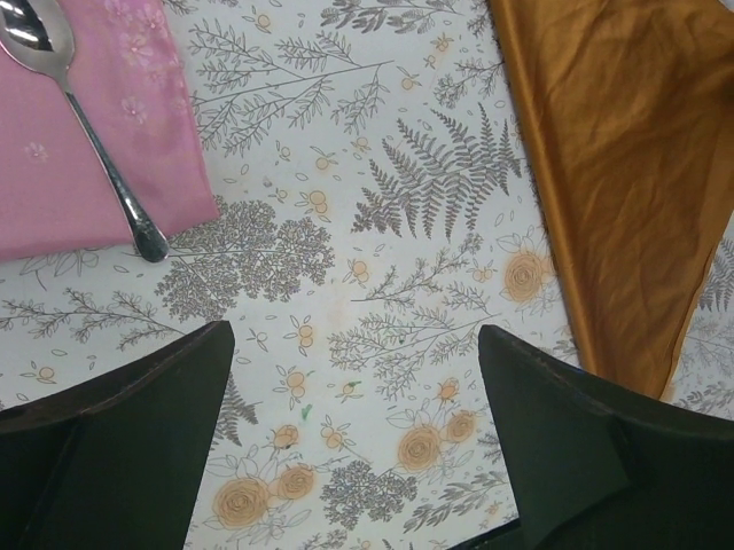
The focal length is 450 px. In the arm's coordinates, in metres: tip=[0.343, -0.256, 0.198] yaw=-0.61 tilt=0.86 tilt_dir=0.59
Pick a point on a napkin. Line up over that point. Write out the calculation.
Napkin: pixel (60, 205)
Going straight down, the gripper lands at: (258, 283)
Error right in the picture ~ -0.115 m
Error up in the picture ~ 0.050 m
Picture right, in the arm's axes = (cos(yaw), sin(yaw)) = (cos(-0.61), sin(-0.61)) = (0.820, -0.573)
Picture up, in the arm's axes = (-sin(yaw), cos(yaw)) = (0.573, 0.820)
Move = error right * picture right + error up * picture up = -0.115 * (0.820, -0.573) + 0.050 * (0.573, 0.820) = (-0.066, 0.107) m
New position = tip + move = (0.343, -0.256) + (-0.066, 0.107) = (0.277, -0.149) m
Distance to move = sqrt((-0.066)**2 + 0.107**2) = 0.126 m
Lined up already (within 0.02 m)? 0.126 >= 0.02, so no
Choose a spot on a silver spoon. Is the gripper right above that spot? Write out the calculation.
Silver spoon: pixel (37, 37)
Going straight down, the gripper lands at: (258, 283)
Error right in the picture ~ -0.117 m
Error up in the picture ~ 0.136 m
Picture right, in the arm's axes = (cos(yaw), sin(yaw)) = (cos(-0.61), sin(-0.61)) = (0.820, -0.573)
Picture up, in the arm's axes = (-sin(yaw), cos(yaw)) = (0.573, 0.820)
Move = error right * picture right + error up * picture up = -0.117 * (0.820, -0.573) + 0.136 * (0.573, 0.820) = (-0.018, 0.179) m
New position = tip + move = (0.343, -0.256) + (-0.018, 0.179) = (0.325, -0.077) m
Distance to move = sqrt((-0.018)**2 + 0.179**2) = 0.180 m
Lined up (within 0.02 m)? 0.180 >= 0.02, so no
